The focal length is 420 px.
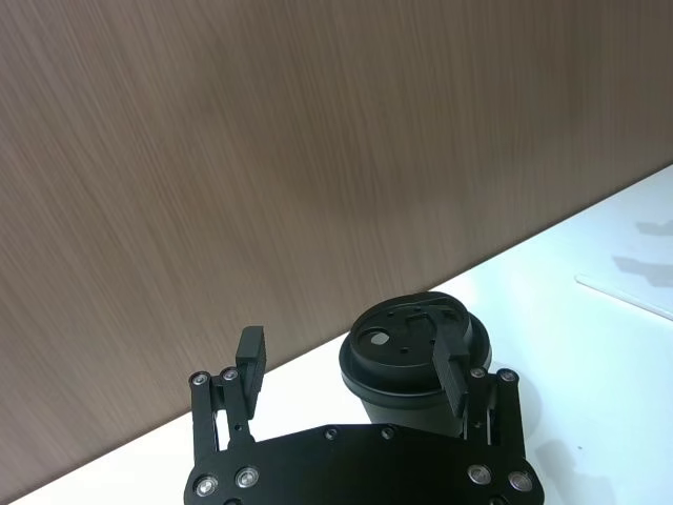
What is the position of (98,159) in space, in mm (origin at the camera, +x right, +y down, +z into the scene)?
(-175, -70, 303)

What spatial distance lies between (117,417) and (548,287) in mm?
430

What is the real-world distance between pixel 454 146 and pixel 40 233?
0.380 metres

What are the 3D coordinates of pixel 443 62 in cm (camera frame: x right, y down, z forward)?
(10.5, -18.7, 40.0)

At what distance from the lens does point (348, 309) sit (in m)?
0.439

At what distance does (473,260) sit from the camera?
49.4 centimetres

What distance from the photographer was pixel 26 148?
283 millimetres

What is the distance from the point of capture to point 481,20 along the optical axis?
0.403 metres

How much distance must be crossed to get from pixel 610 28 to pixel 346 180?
1.226ft

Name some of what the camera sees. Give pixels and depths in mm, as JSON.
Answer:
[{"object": "straw", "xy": [623, 295], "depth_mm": 382}]

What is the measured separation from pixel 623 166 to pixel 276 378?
0.535m

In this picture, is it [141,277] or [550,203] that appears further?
[550,203]

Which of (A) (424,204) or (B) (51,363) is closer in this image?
(B) (51,363)

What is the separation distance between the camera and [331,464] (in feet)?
0.377

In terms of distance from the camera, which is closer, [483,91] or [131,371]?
[131,371]

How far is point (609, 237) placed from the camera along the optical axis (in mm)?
475

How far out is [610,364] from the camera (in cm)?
31.6

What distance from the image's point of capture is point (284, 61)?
0.338m
